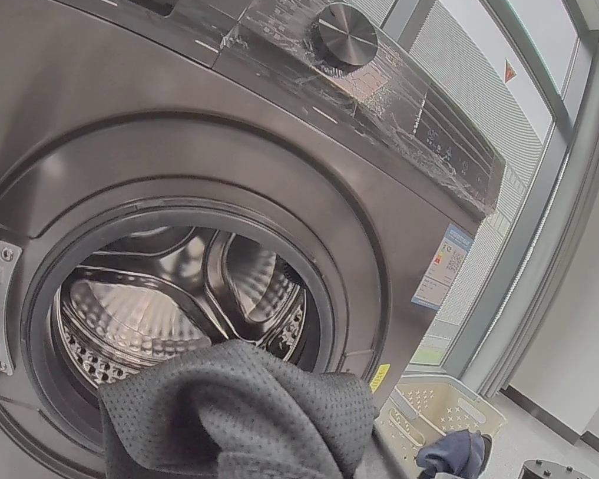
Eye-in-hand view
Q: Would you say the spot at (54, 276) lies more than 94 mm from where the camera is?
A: Yes
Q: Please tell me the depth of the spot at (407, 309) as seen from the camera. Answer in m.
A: 0.371
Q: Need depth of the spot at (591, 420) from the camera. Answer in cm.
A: 131.2
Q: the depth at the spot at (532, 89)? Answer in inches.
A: 56.8
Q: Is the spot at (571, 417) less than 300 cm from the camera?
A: Yes
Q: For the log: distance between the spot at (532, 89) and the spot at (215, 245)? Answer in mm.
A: 2034
